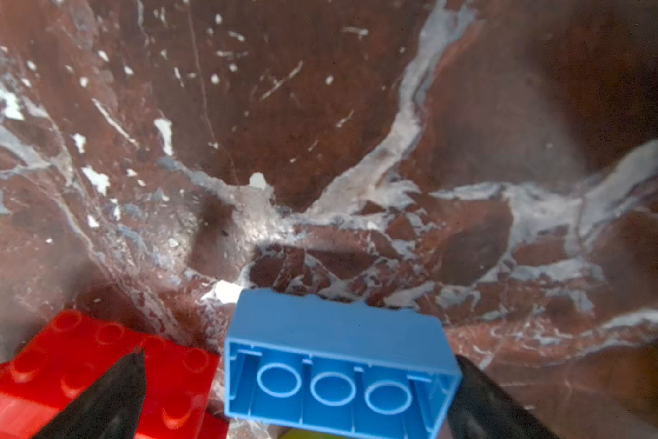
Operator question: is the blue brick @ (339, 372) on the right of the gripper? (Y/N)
Y
